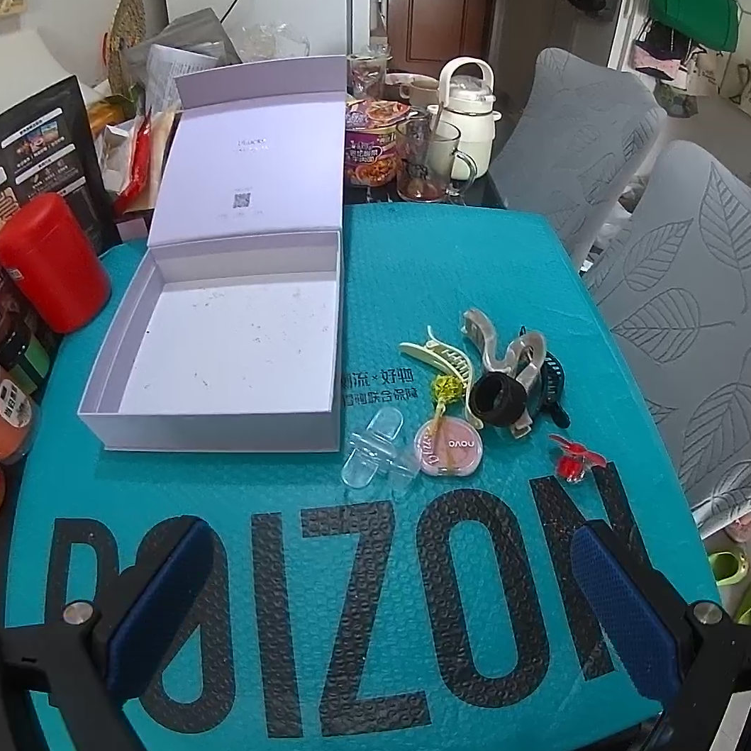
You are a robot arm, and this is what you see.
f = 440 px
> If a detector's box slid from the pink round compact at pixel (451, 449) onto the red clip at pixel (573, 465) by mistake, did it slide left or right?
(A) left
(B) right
B
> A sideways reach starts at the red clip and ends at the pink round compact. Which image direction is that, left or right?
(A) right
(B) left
B
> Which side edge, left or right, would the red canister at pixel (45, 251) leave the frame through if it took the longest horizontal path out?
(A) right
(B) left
A
